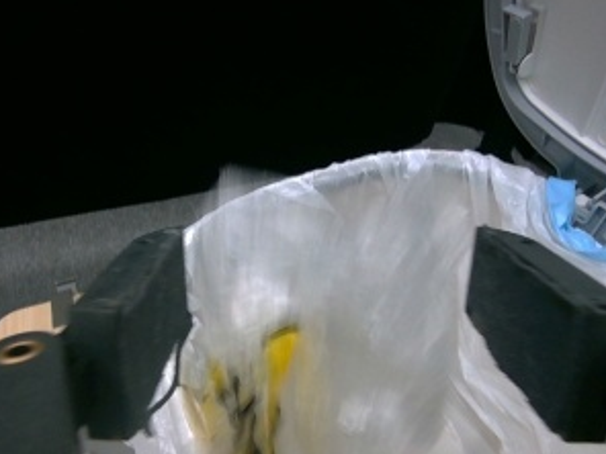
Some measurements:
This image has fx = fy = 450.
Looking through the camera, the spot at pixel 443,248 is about 27cm away.
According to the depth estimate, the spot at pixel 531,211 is 22cm from the camera.
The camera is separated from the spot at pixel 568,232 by 21cm.
